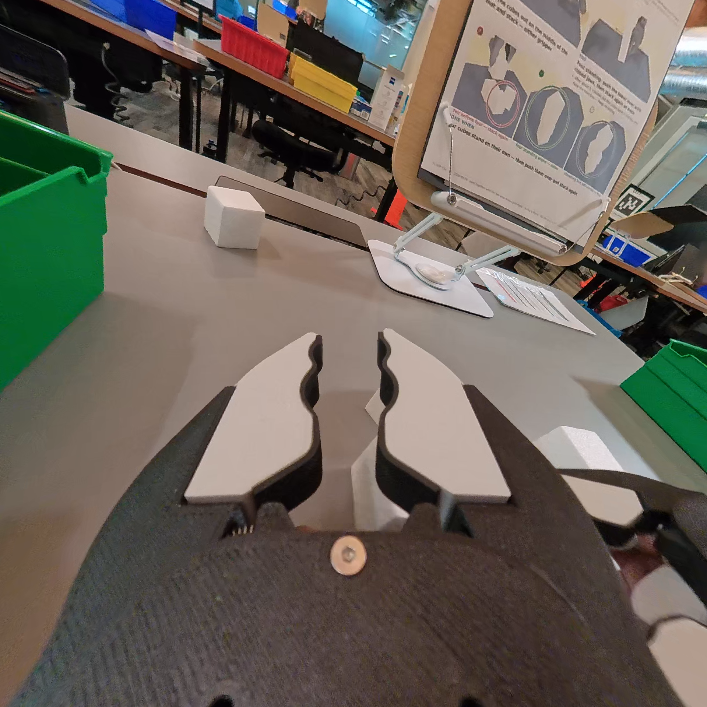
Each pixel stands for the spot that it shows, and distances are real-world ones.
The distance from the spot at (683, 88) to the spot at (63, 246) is 786.9 centimeters.
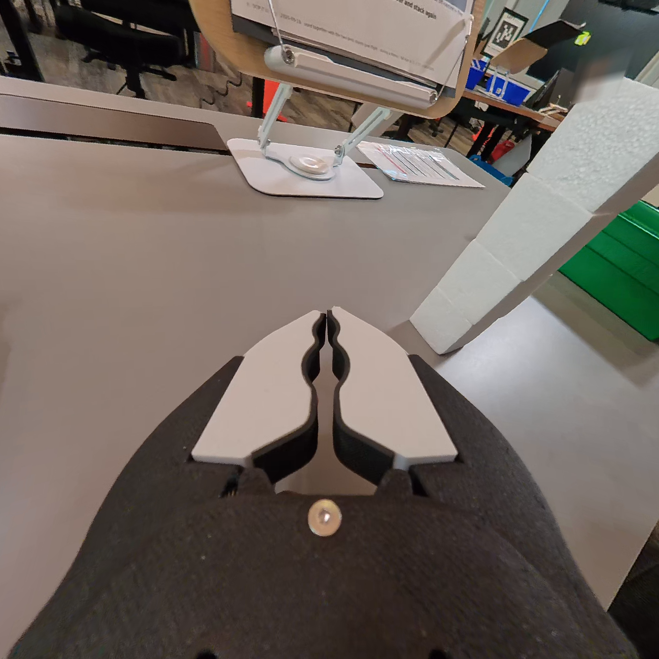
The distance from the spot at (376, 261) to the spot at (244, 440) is 30.2 centimeters.
